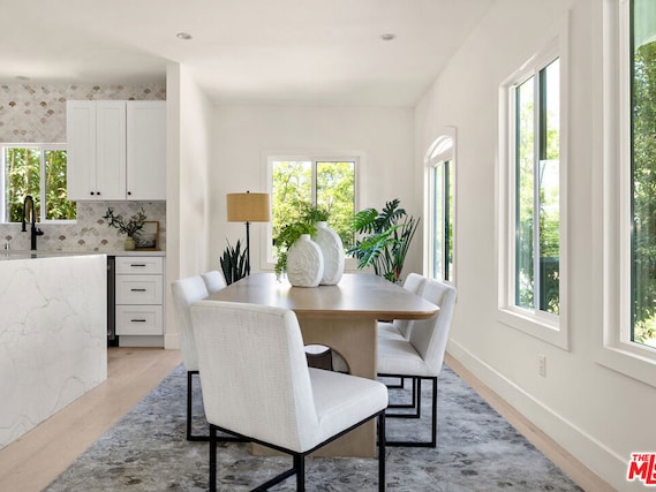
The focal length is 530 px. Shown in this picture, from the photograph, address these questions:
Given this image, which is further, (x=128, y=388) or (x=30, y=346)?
(x=128, y=388)

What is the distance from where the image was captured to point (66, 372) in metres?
3.06

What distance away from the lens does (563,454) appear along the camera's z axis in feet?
7.94

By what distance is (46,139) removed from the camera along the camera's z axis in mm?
5394

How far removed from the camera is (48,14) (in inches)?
146

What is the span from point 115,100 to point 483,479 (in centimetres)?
461

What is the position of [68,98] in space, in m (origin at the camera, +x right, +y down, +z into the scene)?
(-2.70, -1.54, 5.40)

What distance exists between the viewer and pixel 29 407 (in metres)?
2.66

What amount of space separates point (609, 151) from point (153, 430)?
8.08 feet

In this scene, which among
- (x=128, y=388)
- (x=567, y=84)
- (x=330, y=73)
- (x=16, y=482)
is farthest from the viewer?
(x=330, y=73)

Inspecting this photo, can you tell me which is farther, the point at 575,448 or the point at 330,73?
the point at 330,73

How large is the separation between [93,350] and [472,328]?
271 centimetres

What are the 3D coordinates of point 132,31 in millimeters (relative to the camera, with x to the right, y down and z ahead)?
(-1513, -1655, 4022)

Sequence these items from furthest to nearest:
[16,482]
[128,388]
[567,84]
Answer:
[128,388] > [567,84] > [16,482]

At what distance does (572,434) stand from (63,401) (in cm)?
272

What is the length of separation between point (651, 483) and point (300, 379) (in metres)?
1.31

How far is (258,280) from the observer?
10.4 ft

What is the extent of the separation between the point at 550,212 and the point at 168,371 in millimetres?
2866

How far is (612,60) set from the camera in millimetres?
2156

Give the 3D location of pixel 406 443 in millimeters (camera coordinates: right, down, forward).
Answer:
(366, 921, 2472)

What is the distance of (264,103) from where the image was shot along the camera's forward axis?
603 cm

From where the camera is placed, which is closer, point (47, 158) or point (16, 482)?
point (16, 482)

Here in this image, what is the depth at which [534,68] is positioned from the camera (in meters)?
3.01
